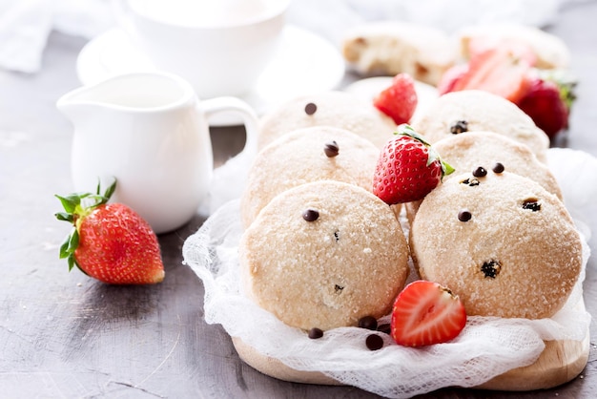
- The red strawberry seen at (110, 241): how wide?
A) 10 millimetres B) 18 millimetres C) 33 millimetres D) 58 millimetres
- C)
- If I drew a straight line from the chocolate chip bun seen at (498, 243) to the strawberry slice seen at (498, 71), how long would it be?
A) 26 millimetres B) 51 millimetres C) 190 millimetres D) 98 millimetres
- C)
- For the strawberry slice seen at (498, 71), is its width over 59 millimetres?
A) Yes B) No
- B)
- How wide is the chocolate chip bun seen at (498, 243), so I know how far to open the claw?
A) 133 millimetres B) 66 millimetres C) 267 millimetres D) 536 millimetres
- B)
